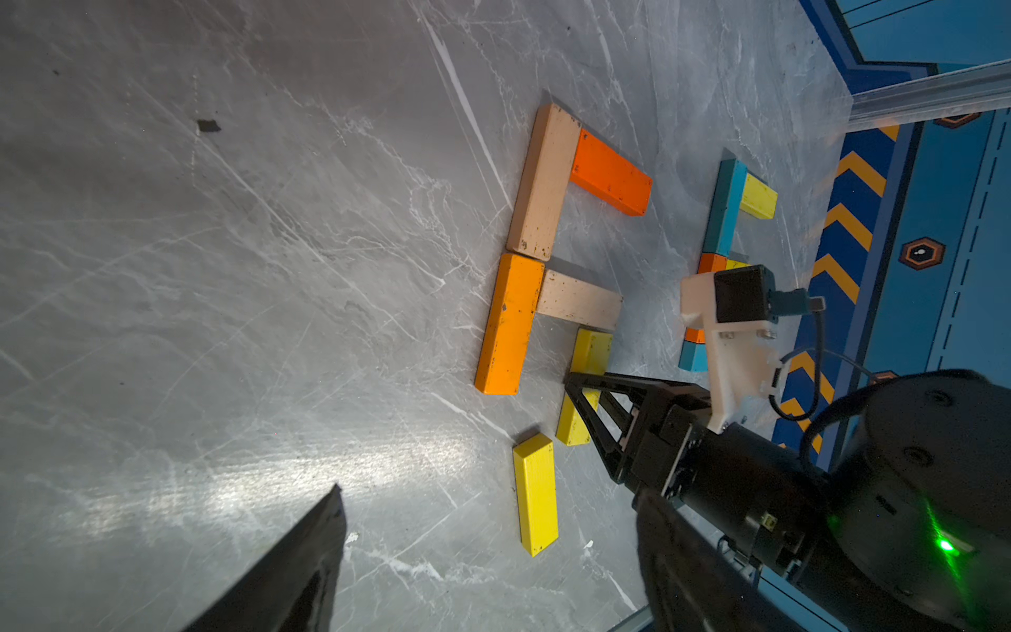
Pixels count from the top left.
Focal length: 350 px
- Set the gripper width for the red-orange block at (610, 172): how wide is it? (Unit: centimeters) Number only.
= 3.5
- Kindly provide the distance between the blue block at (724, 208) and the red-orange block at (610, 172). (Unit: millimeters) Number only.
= 184
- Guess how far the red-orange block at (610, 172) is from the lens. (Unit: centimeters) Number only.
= 26.0
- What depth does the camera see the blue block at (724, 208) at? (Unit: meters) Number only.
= 0.364
